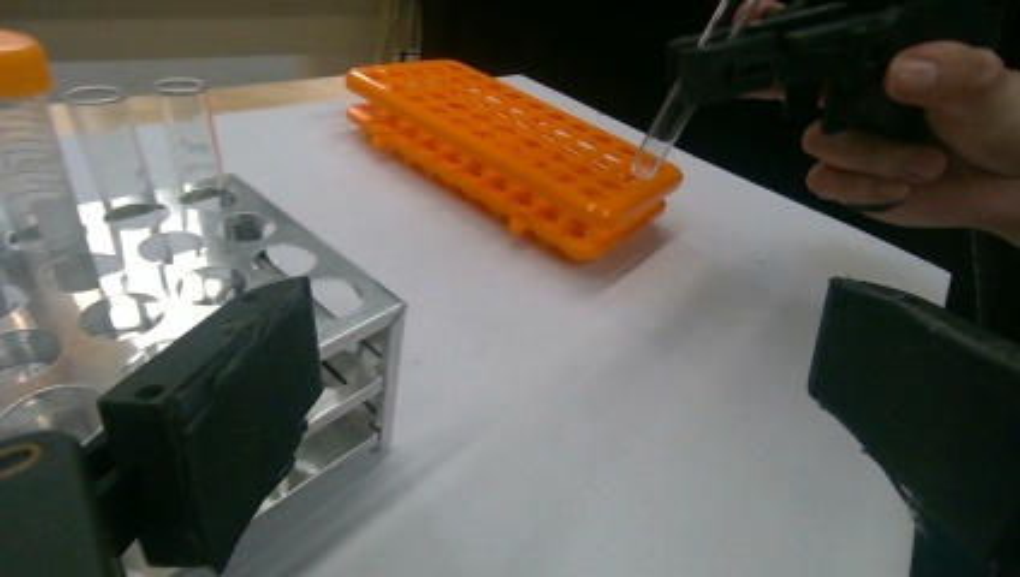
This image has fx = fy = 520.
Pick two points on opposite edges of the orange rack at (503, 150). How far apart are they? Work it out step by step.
Actual size ≈ 24.4 cm
Edges: (347, 80), (645, 222)
Size in the image = √((645 - 347)² + (222 - 80)²) = 330 px
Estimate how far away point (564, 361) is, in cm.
26.9
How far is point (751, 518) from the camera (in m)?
0.218
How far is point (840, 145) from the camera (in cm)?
24.6
